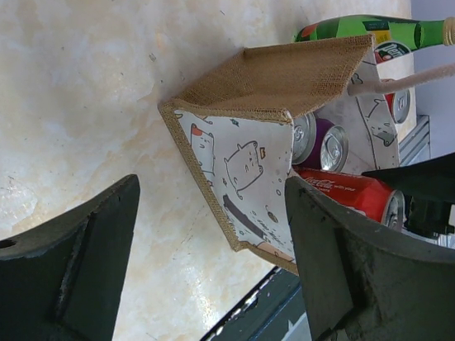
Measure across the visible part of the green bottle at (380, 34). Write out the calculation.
Actual size ~ 5.2 cm
Edge pixels: (380, 62), (381, 16)
Apparent size = sqrt((381 - 380)**2 + (62 - 16)**2) = 46 px
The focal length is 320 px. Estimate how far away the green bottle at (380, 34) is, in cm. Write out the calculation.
Distance = focal length * actual size / apparent size = 320 * 5.2 / 46 = 36.2 cm
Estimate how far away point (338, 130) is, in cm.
32.7
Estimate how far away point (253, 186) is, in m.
0.268
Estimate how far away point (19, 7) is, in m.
0.240
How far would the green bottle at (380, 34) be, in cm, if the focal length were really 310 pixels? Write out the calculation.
Distance = focal length * actual size / apparent size = 310 * 5.2 / 46 = 35.0 cm
